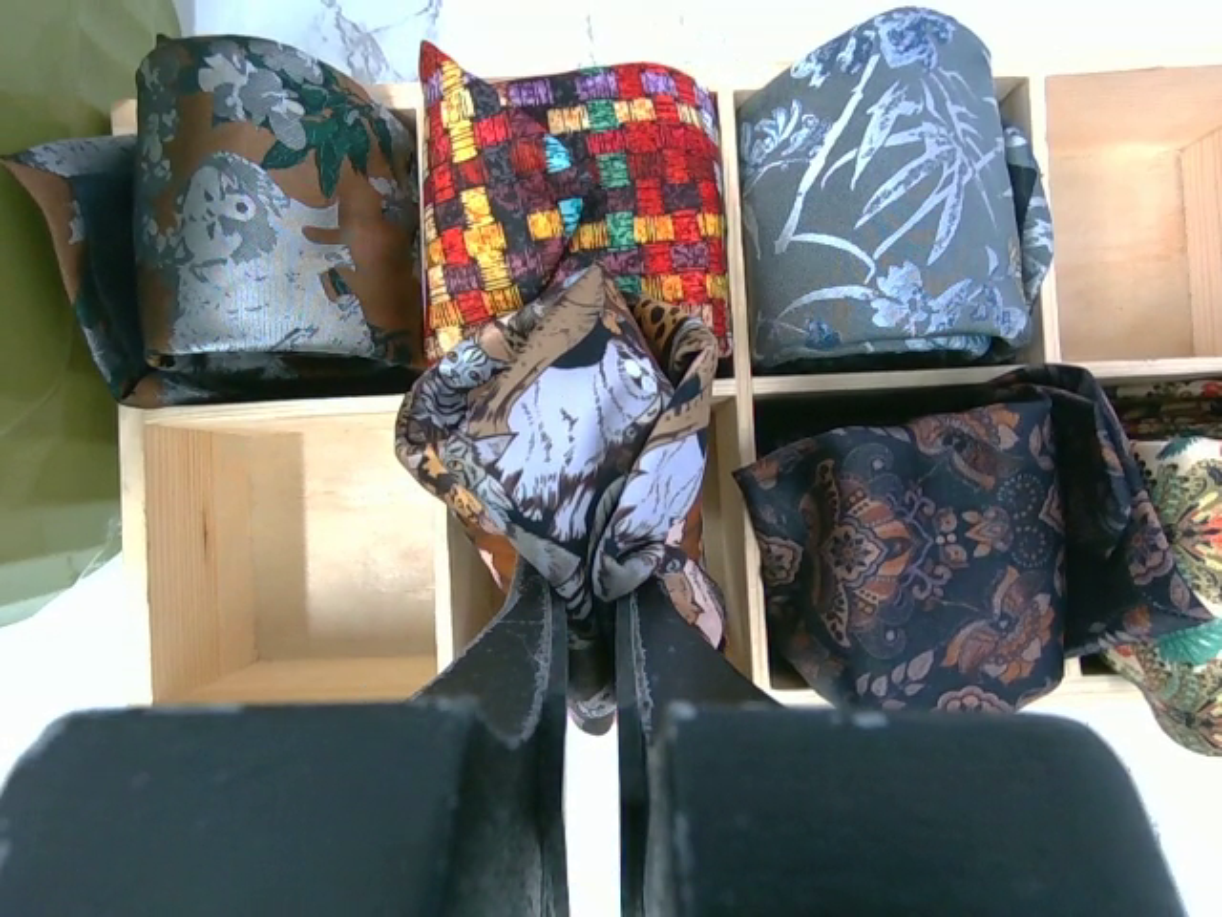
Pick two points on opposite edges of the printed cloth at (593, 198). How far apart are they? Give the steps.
True size ≈ 6.5 cm
Edge pixels: (424, 201), (720, 197)
Size in the image = √((720 - 424)² + (201 - 197)²) = 296 px
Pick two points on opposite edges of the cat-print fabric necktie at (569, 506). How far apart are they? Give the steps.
True size ≈ 4.5 cm
Edge pixels: (489, 562), (709, 411)
Size in the image = √((709 - 489)² + (562 - 411)²) = 267 px
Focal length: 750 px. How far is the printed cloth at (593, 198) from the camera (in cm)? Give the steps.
Depth = focal length × true size / size in the image = 750 × 6.5 / 296 = 16.5 cm
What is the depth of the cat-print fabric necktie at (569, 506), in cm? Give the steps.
Depth = focal length × true size / size in the image = 750 × 4.5 / 267 = 12.6 cm
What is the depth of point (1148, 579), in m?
0.147
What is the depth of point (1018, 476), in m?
0.156
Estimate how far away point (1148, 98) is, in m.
0.198
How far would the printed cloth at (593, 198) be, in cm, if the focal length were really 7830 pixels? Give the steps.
Depth = focal length × true size / size in the image = 7830 × 6.5 / 296 = 171.9 cm
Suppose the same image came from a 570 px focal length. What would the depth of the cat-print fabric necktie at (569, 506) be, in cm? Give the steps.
Depth = focal length × true size / size in the image = 570 × 4.5 / 267 = 9.6 cm
